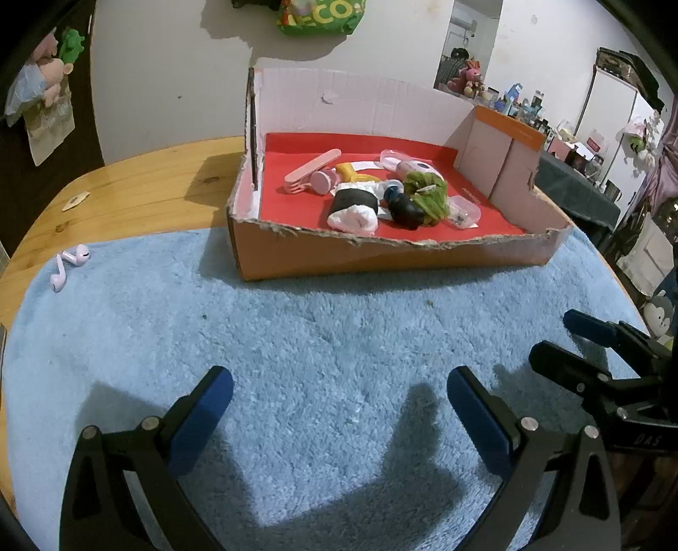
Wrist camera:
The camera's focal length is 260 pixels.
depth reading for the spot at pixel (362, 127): 10.5 inches
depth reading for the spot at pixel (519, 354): 5.4 inches
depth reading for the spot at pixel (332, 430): 4.1 inches
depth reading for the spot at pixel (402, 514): 3.1 inches
